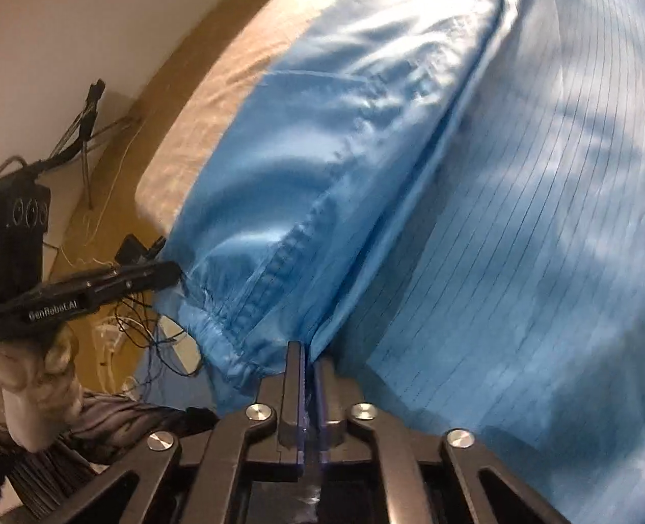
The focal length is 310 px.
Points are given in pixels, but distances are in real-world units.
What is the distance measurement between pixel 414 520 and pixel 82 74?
253.9 centimetres

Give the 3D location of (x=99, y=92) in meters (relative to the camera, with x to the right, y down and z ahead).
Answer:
(-1.361, -1.070, 1.360)

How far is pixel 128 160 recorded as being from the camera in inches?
56.67

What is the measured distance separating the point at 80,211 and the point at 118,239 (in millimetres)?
1018

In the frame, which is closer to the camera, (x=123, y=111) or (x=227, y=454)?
(x=227, y=454)

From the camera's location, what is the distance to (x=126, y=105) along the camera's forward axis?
178.9 cm

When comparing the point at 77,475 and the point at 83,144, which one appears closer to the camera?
the point at 77,475

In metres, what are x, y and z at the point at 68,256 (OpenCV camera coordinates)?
(-1.730, -0.043, 1.620)

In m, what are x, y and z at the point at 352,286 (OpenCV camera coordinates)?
(0.012, 0.010, 0.123)

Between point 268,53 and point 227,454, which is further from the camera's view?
point 268,53

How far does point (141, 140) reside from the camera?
142.7 centimetres

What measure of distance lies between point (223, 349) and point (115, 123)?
236.0 cm

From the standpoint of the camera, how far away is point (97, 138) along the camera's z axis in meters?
1.68

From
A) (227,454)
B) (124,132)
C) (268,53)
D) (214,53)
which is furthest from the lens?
(124,132)

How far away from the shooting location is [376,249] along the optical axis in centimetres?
12.2

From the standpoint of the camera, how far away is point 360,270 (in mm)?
123

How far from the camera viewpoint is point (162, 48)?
1.75 metres

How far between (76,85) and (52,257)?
1332mm

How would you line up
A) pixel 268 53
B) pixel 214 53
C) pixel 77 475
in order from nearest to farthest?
pixel 77 475, pixel 268 53, pixel 214 53

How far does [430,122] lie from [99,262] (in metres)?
1.58

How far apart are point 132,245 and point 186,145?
1.614 feet

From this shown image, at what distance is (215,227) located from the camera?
187mm

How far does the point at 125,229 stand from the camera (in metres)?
1.15
